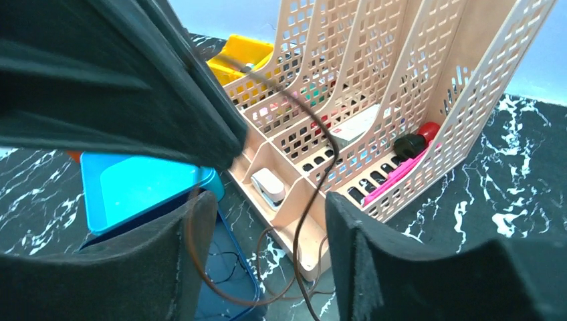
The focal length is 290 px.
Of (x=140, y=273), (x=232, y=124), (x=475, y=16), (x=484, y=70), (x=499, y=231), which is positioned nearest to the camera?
(x=140, y=273)

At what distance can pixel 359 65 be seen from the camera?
431mm

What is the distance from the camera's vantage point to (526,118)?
0.496 m

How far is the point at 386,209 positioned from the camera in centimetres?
37.3

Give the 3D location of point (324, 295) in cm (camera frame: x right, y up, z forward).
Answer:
(4.9, -16.0, 35.1)

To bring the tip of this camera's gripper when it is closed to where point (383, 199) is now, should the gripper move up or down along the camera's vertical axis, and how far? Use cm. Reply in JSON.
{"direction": "down", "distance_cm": 2.7}

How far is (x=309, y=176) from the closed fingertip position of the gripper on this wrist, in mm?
217

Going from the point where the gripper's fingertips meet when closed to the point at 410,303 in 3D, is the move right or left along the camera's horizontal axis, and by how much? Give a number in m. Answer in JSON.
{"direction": "right", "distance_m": 0.033}

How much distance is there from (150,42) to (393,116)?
0.379m

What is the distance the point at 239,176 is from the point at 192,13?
23.55 inches

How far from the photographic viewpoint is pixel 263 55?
0.613 metres

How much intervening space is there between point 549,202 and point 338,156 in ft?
0.985

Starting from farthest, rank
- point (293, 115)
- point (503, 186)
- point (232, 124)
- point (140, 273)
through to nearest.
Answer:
point (293, 115) > point (503, 186) > point (232, 124) > point (140, 273)

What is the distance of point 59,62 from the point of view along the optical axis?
7.8 cm

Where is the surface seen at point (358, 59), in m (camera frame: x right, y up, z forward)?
(0.106, 0.148, 0.413)

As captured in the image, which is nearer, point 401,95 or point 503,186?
point 401,95

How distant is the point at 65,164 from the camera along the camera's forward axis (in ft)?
1.791

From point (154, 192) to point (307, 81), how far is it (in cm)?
31.7

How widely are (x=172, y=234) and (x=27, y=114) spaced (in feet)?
0.182

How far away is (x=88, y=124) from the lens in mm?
89

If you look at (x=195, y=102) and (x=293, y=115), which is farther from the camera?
(x=293, y=115)

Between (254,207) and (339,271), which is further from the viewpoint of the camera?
(254,207)

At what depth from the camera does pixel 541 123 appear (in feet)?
1.593

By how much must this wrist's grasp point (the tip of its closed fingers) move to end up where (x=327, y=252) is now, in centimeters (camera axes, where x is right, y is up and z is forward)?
(5.8, -8.3, 17.9)

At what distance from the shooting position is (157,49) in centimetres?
7.7

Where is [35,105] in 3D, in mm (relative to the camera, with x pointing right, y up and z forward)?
(-74, 17, 85)

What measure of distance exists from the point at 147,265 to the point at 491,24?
42.1 cm
